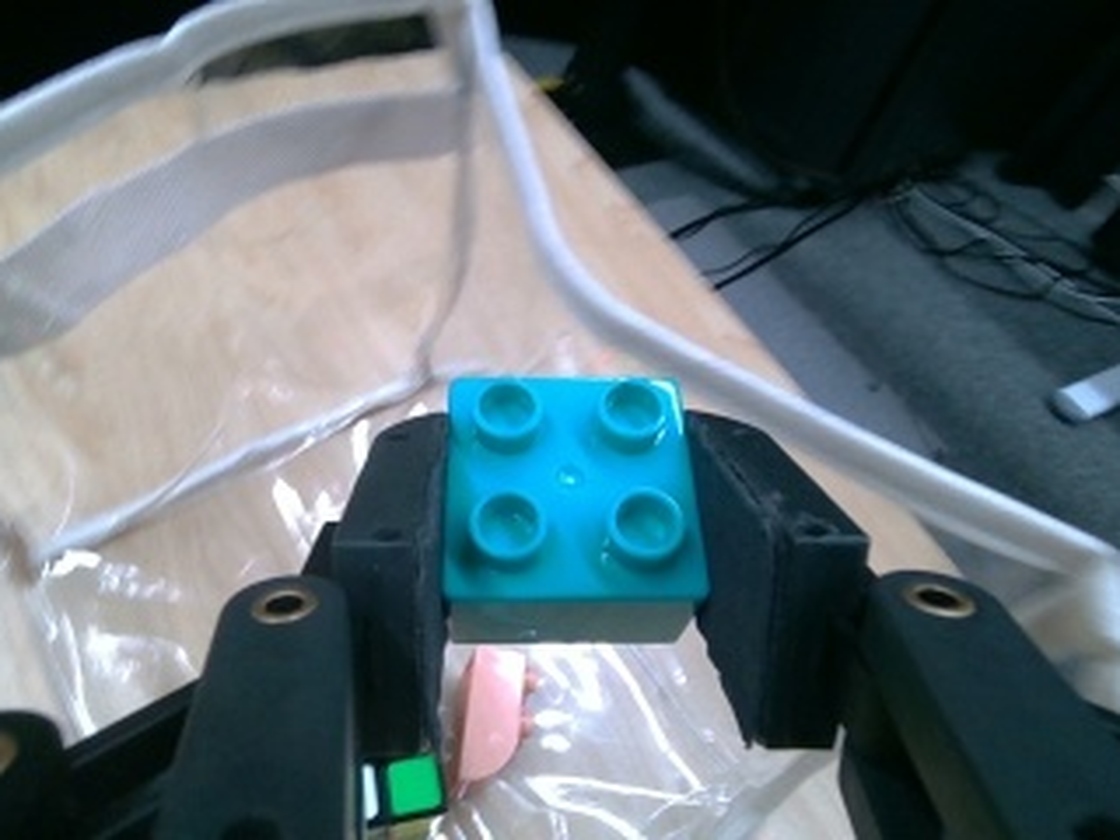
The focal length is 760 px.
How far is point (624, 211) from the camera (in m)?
0.490
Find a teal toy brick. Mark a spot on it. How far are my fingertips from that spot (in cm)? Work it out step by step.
Where the fingertips would meet: pixel (563, 464), depth ~ 11.2 cm
Teal toy brick: pixel (568, 491), depth ~ 9.7 cm
Ahead = object depth - fingertip depth = 9.7 - 11.2 = -1.5 cm
Right of the fingertips ~ -0.1 cm
Down from the fingertips ~ 0.2 cm
Straight-line distance = sqrt(ahead**2 + right**2 + down**2) = sqrt((-1.5)**2 + (-0.1)**2 + 0.2**2) = 1.5 cm
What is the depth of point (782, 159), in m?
1.507
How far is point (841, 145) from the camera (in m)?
1.421
